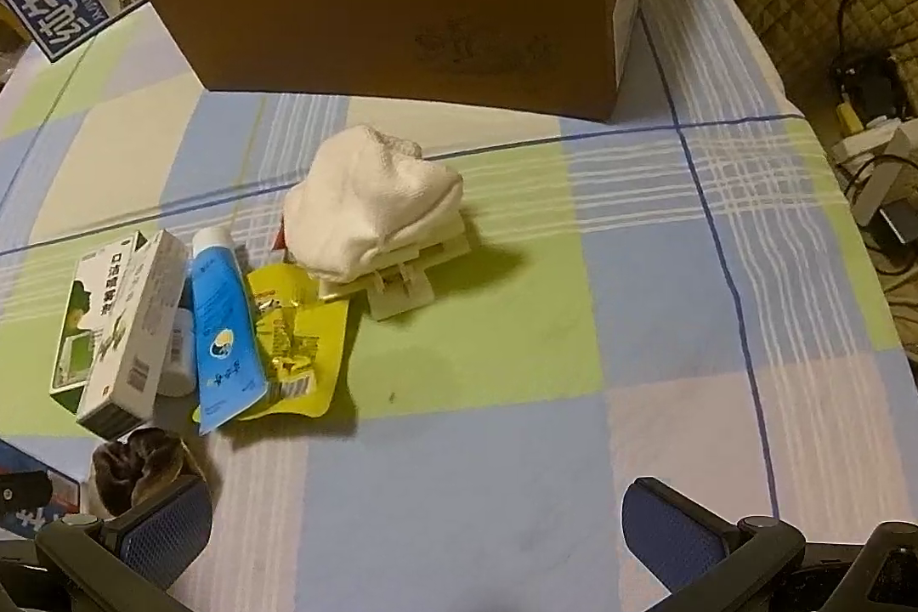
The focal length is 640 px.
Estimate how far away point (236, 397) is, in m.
0.313
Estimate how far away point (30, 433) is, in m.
0.375
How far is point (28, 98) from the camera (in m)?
0.614
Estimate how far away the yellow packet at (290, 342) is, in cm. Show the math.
Real size ~ 4.7 cm
Edges: (256, 341), (344, 344)
Apparent size = sqrt((344 - 256)**2 + (344 - 341)**2) = 88 px
Distance from the camera = focal length * real size / apparent size = 640 * 4.7 / 88 = 34.2 cm
